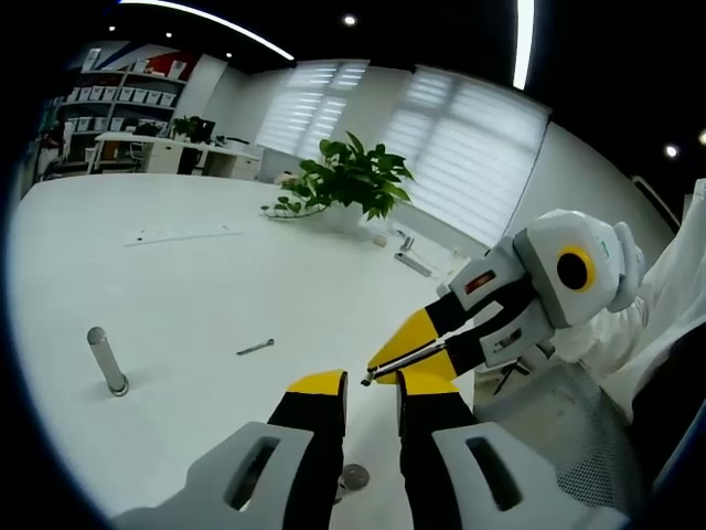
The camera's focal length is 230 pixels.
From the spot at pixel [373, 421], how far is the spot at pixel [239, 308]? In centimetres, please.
22.0 cm
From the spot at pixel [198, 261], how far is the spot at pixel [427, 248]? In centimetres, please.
122.8 cm
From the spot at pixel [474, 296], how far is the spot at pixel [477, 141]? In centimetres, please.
251.5 cm
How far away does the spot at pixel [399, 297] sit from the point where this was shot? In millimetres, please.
549 mm
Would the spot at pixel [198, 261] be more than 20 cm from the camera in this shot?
yes
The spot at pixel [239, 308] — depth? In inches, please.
11.0 in
